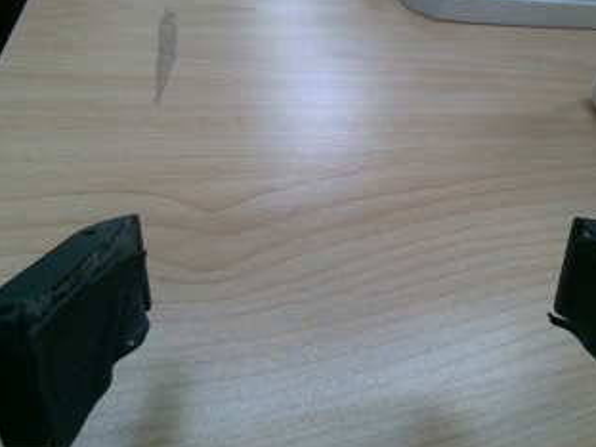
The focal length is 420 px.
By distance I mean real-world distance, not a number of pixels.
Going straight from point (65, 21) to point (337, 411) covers 20cm.
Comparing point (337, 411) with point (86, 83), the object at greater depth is point (86, 83).
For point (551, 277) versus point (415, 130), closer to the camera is point (551, 277).
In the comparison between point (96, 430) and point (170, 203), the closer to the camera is point (96, 430).
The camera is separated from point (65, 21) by 19cm.
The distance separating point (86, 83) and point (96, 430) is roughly 13cm.
